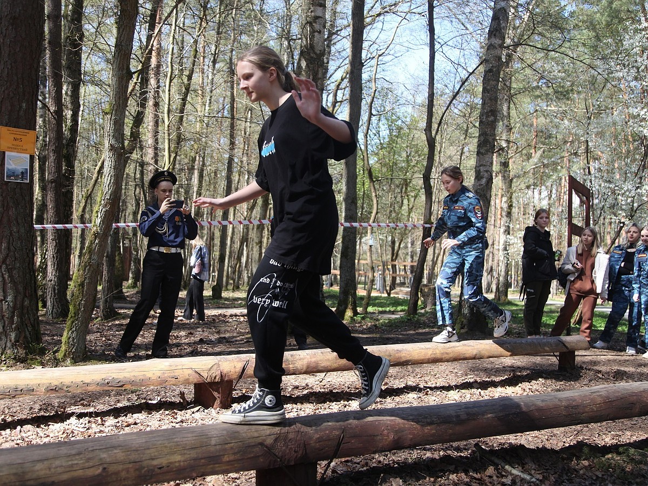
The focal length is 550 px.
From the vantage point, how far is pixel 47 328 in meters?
9.28

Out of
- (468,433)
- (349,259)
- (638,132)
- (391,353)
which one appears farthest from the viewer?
(638,132)

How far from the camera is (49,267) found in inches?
420

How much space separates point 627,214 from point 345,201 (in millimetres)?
19235

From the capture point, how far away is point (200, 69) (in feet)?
70.5

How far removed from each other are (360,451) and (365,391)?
484 mm

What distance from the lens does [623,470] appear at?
3.88 metres

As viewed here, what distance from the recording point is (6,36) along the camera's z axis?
611 centimetres

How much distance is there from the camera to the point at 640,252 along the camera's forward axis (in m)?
8.73

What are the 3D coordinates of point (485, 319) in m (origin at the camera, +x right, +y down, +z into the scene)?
(2.68, 1.27, 9.10)

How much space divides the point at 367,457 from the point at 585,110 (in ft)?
99.1

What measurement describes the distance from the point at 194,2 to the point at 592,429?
1857cm

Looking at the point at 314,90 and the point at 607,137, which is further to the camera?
the point at 607,137

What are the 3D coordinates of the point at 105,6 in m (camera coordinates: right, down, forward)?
(-5.33, -5.76, 13.41)

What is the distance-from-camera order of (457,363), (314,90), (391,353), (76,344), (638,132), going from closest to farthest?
(314,90), (391,353), (76,344), (457,363), (638,132)

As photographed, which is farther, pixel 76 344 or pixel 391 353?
pixel 76 344

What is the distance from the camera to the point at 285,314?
3.06m

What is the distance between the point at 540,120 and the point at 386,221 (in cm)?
1196

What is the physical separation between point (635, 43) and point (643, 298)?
61.0ft

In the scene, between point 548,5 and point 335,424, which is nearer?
point 335,424

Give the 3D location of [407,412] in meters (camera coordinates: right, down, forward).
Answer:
(0.53, 1.07, 3.46)

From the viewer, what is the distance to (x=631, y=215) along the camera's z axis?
2348 centimetres

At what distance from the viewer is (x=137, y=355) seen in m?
7.10
